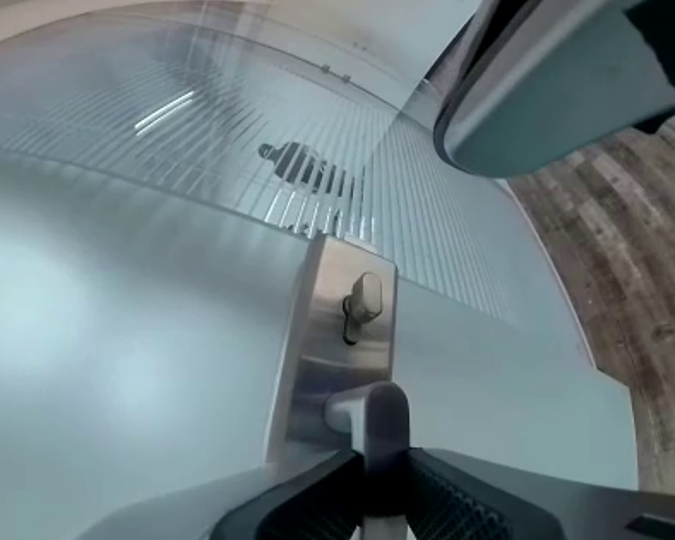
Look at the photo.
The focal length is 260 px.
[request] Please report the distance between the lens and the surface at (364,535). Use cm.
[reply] 7.0 centimeters
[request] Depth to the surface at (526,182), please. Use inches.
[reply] 49.5 inches
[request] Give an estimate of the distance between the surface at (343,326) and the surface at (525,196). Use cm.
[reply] 157.0 centimeters
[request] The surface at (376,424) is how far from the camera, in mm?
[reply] 90 millimeters
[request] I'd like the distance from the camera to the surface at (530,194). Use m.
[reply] 1.203 meters
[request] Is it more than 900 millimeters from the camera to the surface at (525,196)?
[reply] yes
